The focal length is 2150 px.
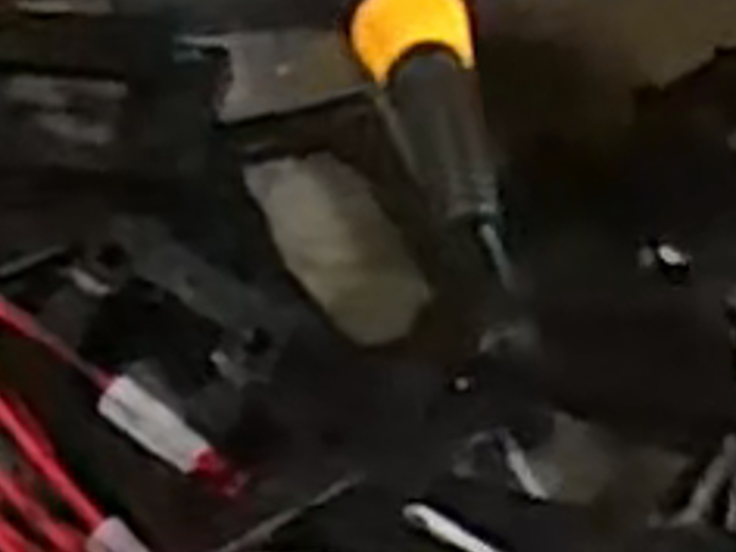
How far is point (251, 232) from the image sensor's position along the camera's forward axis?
0.40m

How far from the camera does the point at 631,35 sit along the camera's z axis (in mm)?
452

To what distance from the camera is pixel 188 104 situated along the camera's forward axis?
16.78 inches

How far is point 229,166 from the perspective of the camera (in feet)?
1.38

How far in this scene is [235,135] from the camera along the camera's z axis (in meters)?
0.42

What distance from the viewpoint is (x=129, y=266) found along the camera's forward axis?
370mm

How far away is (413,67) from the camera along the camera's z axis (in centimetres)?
30.1

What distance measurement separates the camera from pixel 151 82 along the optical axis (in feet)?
1.41

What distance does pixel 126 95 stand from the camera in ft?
1.41
